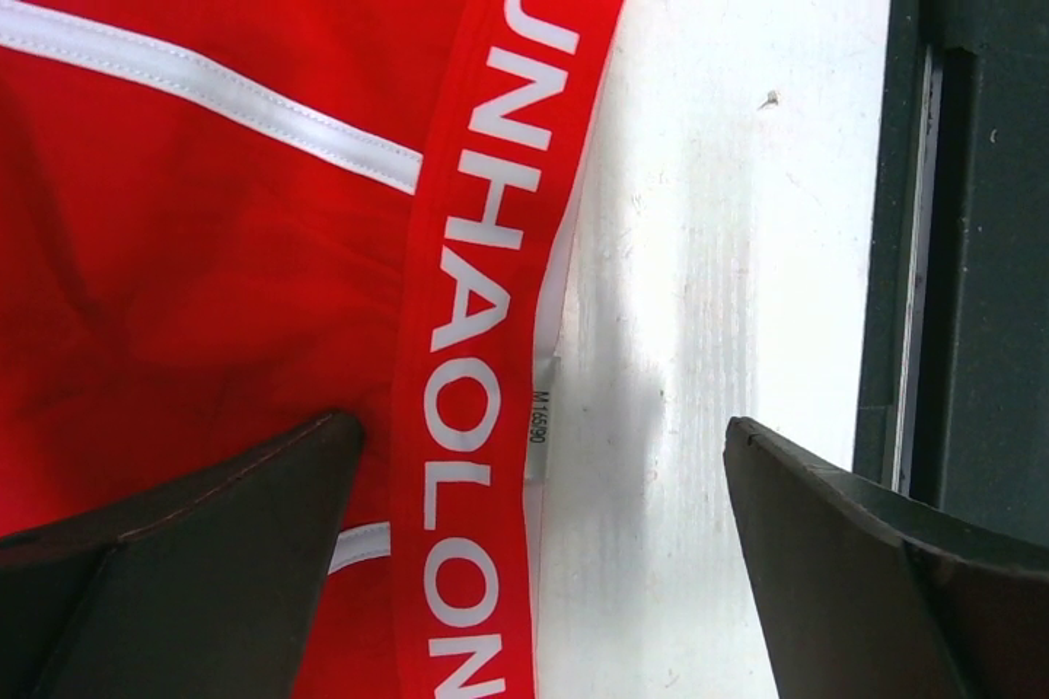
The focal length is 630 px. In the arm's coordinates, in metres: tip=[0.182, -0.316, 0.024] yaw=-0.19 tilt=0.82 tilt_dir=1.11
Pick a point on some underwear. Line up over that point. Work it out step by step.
Underwear: pixel (260, 178)
Spot straight below the gripper: (535, 427)
Offset right in the image ≈ -0.060 m
Offset up in the image ≈ 0.056 m
Image right, in the arm's axes = (cos(yaw), sin(yaw)) = (cos(-0.19), sin(-0.19)) = (0.982, -0.189)
Image up, in the arm's axes = (-sin(yaw), cos(yaw)) = (0.189, 0.982)
Move = offset right · image right + offset up · image up = -0.060 · (0.982, -0.189) + 0.056 · (0.189, 0.982) = (-0.048, 0.066) m
Goal = tip + move = (0.182, -0.316) + (-0.048, 0.066) = (0.134, -0.250) m
Length of the move = √((-0.048)² + 0.066²) = 0.082 m
Lined up to begin with (within 0.02 m)? 0.082 ≥ 0.02, so no
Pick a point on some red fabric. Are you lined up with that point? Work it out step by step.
Red fabric: pixel (178, 268)
Spot straight below the gripper: (535, 427)
Offset right in the image ≈ -0.076 m
Offset up in the image ≈ 0.036 m
Image right, in the arm's axes = (cos(yaw), sin(yaw)) = (cos(-0.19), sin(-0.19)) = (0.982, -0.189)
Image up, in the arm's axes = (-sin(yaw), cos(yaw)) = (0.189, 0.982)
Move = offset right · image right + offset up · image up = -0.076 · (0.982, -0.189) + 0.036 · (0.189, 0.982) = (-0.068, 0.050) m
Goal = tip + move = (0.182, -0.316) + (-0.068, 0.050) = (0.114, -0.266) m
Length of the move = √((-0.068)² + 0.050²) = 0.084 m
Lined up (within 0.02 m)? 0.084 ≥ 0.02, so no
